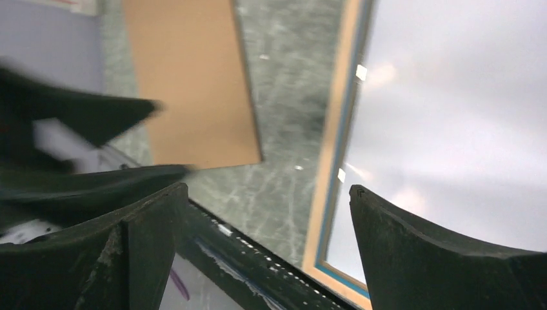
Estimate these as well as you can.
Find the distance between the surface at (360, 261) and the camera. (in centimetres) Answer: Somewhere near 30.4 centimetres.
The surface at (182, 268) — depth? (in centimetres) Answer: I'd estimate 55.6 centimetres.
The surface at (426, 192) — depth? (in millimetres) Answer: Approximately 252 millimetres.
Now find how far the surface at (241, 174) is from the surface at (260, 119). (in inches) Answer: I get 3.5 inches.
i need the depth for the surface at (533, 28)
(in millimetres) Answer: 192 millimetres or so.
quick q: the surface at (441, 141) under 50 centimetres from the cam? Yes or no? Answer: yes
